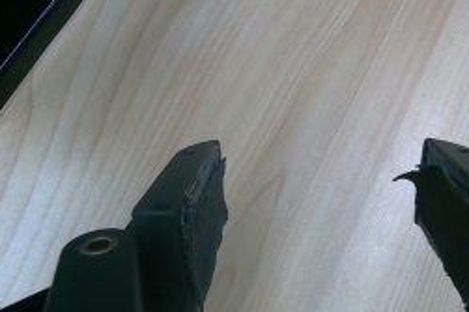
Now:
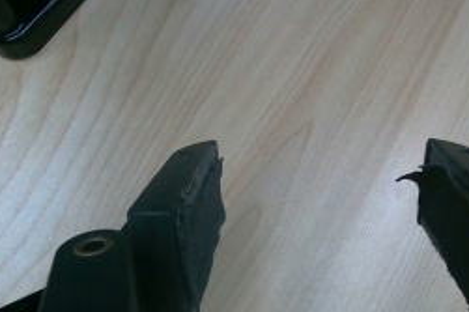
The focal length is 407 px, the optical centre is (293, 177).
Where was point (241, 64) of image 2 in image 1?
[209, 110]
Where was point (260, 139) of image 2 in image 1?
[234, 191]
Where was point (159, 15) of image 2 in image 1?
[118, 65]
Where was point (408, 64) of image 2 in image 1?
[391, 90]
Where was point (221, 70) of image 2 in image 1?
[188, 118]
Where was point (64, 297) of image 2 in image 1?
on the gripper
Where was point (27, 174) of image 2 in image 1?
out of view
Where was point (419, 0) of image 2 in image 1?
[400, 16]
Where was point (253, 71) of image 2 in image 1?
[222, 117]
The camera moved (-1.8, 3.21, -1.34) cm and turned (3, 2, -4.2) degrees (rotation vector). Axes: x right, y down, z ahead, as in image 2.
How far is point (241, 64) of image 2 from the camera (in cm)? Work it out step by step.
In image 1: (209, 110)
Lens distortion: small
Without the rotation = (209, 110) rotated by (-3, -2, 4.2) degrees = (199, 125)
Shift in y = 125 − 64 = 61 px
Pixels from centre = 125 − 177 = -52 px
Depth = (focal length × move down − pixels from centre × move ahead) / shift = (407 × 3.21 − (-52) × (-1.34)) / 61 = (1306.47 − 69.68) / 61 = 1236.79 / 61 = 20.3 cm
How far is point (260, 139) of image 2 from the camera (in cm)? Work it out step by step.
In image 1: (234, 191)
Lens distortion: small
Without the rotation = (234, 191) rotated by (-3, -2, 4.2) degrees = (218, 208)
Shift in y = 208 − 139 = 69 px
Pixels from centre = 208 − 177 = 31 px
Depth = (focal length × move down − pixels from centre × move ahead) / shift = (407 × 3.21 − 31 × (-1.34)) / 69 = (1306.47 − (-41.54)) / 69 = 1348.01 / 69 = 19.5 cm
